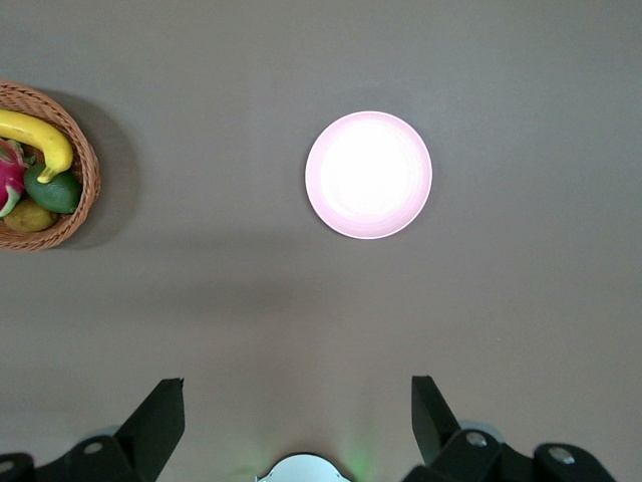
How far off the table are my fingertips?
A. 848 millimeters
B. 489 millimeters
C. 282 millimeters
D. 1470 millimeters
B.

